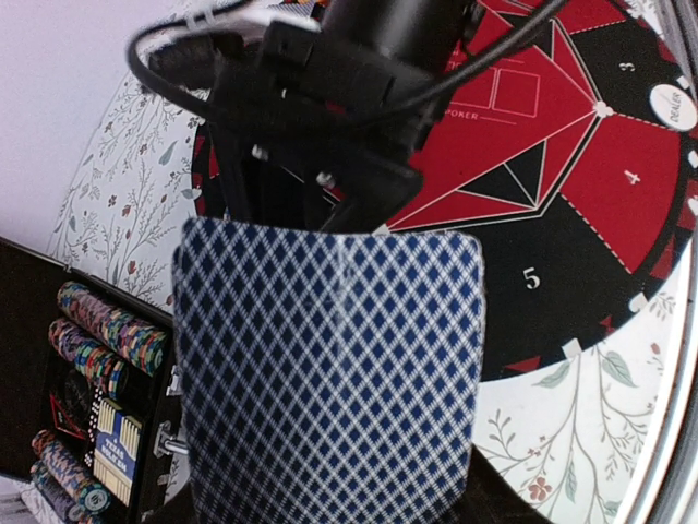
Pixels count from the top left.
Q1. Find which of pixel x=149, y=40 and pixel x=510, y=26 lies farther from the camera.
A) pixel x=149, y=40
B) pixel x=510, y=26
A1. B

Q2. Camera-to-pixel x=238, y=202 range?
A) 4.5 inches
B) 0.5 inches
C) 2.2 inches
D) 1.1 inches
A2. A

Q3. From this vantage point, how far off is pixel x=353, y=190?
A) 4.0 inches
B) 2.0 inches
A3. A

